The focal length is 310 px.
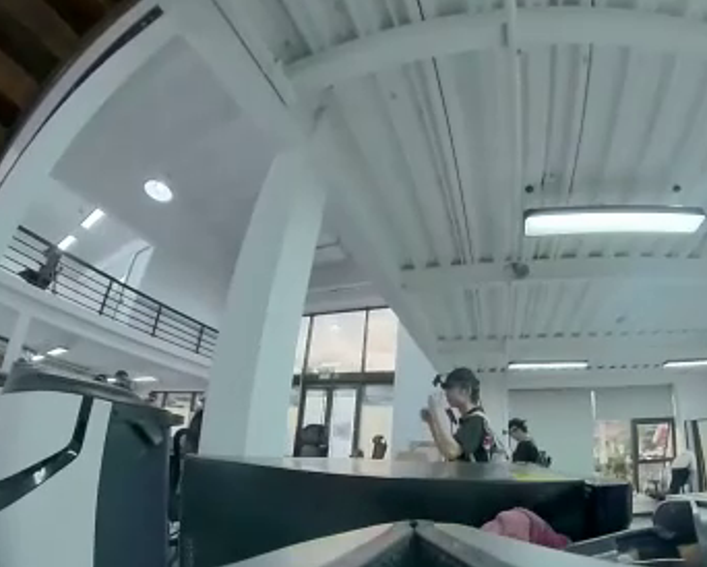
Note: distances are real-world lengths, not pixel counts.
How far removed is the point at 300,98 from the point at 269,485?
5.615ft

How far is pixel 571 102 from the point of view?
140.0cm

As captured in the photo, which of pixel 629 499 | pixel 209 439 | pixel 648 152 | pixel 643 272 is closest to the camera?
pixel 629 499

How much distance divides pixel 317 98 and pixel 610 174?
6.009ft

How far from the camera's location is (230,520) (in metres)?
0.219

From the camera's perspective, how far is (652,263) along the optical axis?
2.075m

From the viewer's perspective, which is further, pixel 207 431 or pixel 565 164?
pixel 565 164

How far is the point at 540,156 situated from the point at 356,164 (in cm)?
114.4

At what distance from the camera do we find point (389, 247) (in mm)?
2679

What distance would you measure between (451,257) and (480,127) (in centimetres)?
130.4

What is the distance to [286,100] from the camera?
4.899ft

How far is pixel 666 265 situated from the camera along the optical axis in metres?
2.010

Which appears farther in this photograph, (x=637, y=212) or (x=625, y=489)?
(x=637, y=212)

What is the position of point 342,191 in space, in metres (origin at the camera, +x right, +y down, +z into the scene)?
(-0.073, -0.554, 1.947)

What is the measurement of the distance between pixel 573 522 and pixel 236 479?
0.893 ft

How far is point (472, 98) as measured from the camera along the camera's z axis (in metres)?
1.565

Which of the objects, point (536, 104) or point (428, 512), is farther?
point (536, 104)

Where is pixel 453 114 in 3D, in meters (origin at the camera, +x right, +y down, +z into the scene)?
(0.517, -0.962, 1.678)

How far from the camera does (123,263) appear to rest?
6.314 m

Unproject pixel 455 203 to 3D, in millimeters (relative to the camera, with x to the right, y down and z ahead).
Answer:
(720, -599, 2245)

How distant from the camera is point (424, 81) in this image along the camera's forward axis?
155.1 cm

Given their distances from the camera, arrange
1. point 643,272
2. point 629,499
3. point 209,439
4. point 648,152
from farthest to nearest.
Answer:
1. point 643,272
2. point 648,152
3. point 209,439
4. point 629,499

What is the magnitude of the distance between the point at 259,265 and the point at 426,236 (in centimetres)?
165.9
